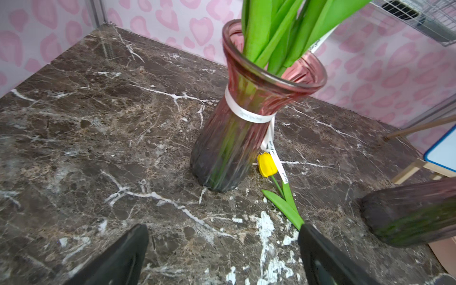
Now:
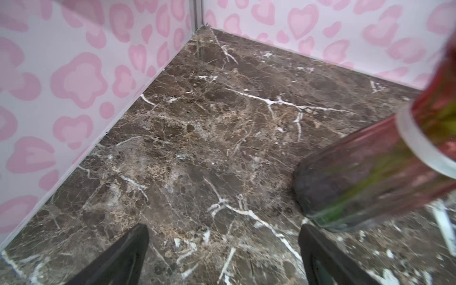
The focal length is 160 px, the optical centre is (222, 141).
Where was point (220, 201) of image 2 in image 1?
[120, 189]
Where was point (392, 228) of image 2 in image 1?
[267, 182]
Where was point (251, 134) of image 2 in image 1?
[156, 125]
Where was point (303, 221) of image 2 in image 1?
[202, 191]
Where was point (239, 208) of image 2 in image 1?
[142, 192]
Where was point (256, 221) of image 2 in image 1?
[158, 200]
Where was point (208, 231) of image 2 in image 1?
[105, 221]
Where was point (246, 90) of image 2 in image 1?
[152, 87]
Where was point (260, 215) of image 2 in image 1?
[163, 194]
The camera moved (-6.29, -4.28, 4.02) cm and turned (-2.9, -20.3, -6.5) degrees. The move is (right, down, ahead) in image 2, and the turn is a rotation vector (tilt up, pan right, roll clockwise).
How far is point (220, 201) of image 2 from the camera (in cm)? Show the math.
Match in image 1: (120, 189)
Lens distortion: small
Without the rotation = (120, 189) rotated by (2.9, 20.3, 6.5) degrees = (185, 167)
Shift in x = 185 − 220 = -35 px
Pixels from centre = 185 − 222 = -37 px
Depth = (focal length × move right − pixels from centre × move ahead) / shift = (160 × (-6.29) − (-37) × 4.02) / (-35) = (-1006.4 − (-148.74)) / (-35) = -857.66 / (-35) = 24.5 cm
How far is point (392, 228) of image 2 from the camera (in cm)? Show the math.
Match in image 1: (267, 182)
Lens distortion: small, but non-square pixels can throw off triangulation
Estimated depth ≈ 23.7 cm
